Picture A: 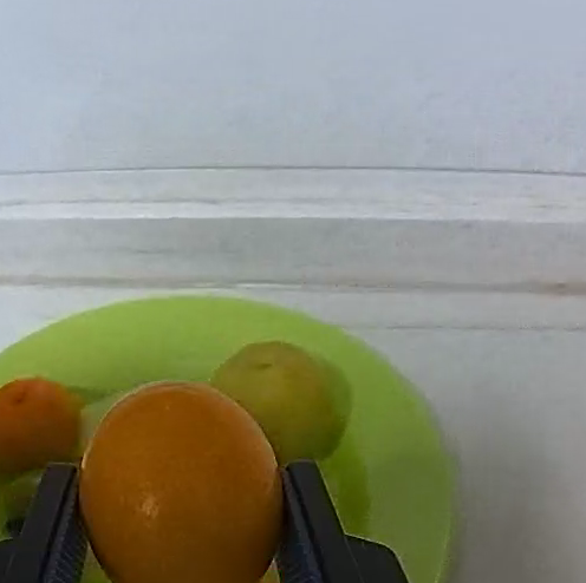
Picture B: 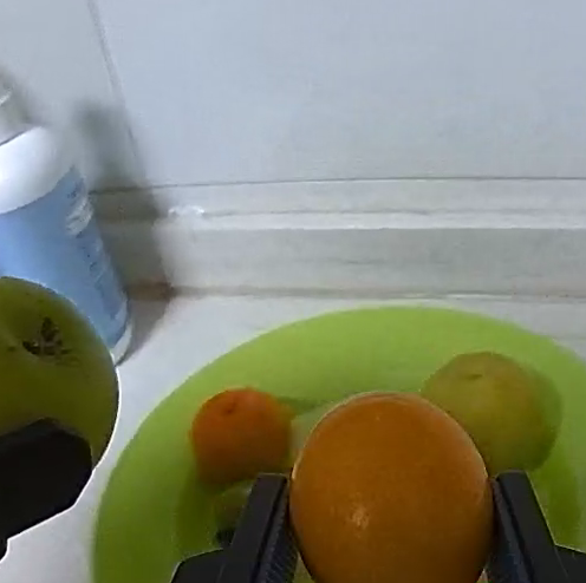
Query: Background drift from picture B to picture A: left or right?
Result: left
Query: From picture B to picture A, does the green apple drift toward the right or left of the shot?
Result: left
